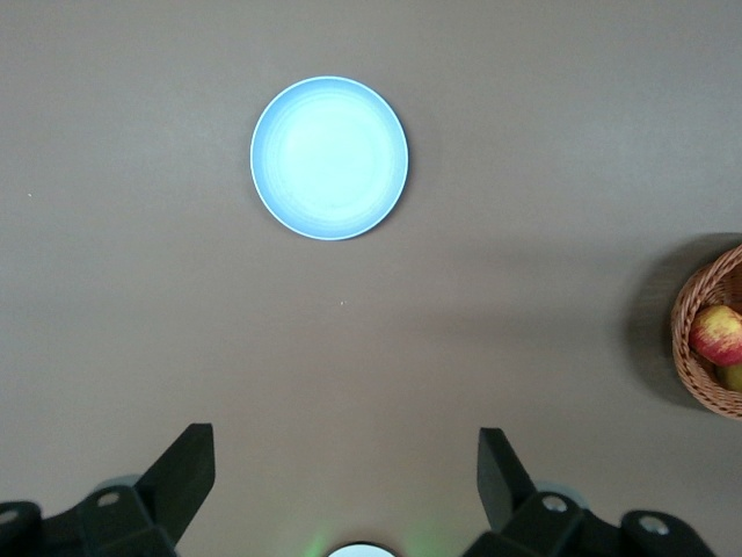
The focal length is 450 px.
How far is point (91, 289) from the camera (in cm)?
63.8
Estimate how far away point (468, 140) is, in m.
0.57
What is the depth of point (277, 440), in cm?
67.3
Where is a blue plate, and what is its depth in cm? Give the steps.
Pixel: (329, 158)
Edges: (272, 101), (386, 216)
Span in the image = √((386 − 272)² + (216 − 101)²) = 162 px
True span ≈ 20.1 cm
Depth = focal length × true span / span in the image = 450 × 20.1 / 162 = 55.8 cm
